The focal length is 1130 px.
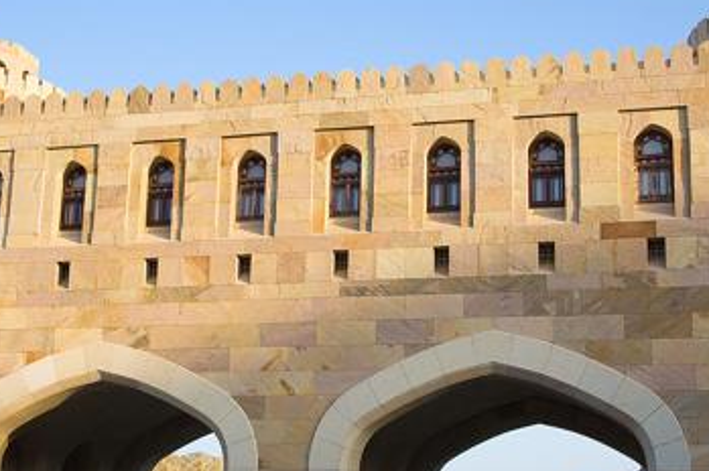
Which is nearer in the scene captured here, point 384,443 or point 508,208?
point 508,208

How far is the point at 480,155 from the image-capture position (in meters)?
27.3

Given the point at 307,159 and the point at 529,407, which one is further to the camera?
the point at 529,407

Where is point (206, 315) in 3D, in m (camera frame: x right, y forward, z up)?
(-3.64, 27.64, -1.97)

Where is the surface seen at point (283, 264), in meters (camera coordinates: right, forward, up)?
(-1.74, 27.65, -0.73)

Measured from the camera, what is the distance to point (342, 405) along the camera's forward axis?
1021 inches

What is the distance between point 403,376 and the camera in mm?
25889

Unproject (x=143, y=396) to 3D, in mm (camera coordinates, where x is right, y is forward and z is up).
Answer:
(-5978, 31750, -4566)

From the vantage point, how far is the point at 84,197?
98.4 feet

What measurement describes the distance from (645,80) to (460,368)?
8.19 meters

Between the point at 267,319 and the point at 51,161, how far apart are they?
7797mm

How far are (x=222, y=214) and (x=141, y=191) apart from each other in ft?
8.07

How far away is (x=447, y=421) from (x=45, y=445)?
1179cm

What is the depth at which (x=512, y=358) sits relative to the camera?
25.5 meters

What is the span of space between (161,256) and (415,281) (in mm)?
6559

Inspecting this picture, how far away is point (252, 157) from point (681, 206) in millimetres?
10720

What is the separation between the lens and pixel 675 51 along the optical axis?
27106 mm

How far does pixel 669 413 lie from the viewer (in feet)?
79.5

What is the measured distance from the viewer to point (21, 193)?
98.6 feet

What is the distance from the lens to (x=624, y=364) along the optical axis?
24904mm
